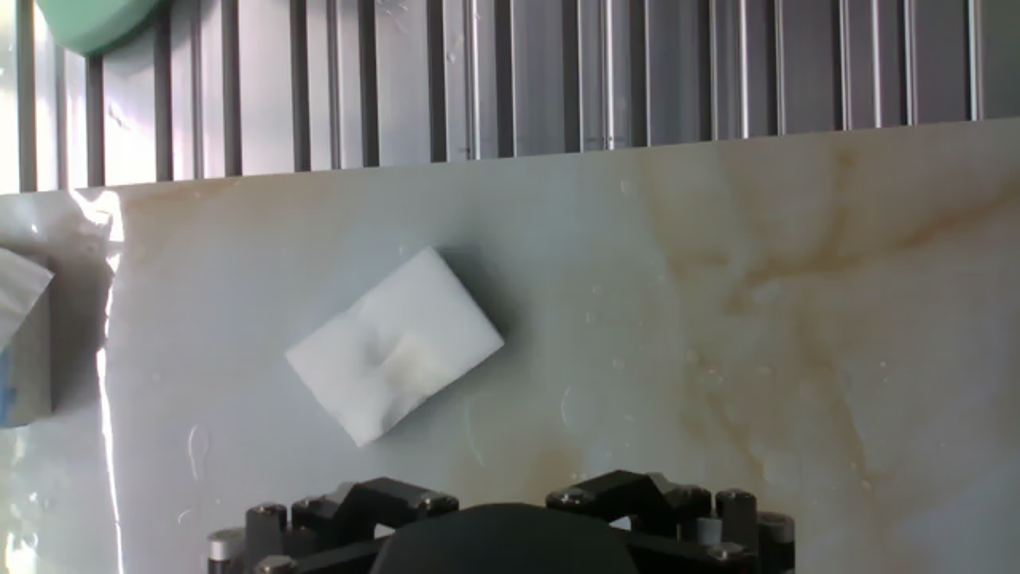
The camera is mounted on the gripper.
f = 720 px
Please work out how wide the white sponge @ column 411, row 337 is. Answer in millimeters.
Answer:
roughly 65 millimeters
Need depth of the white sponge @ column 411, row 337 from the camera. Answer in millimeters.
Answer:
397 millimeters, roughly.
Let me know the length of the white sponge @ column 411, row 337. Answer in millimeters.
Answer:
100 millimeters, roughly.
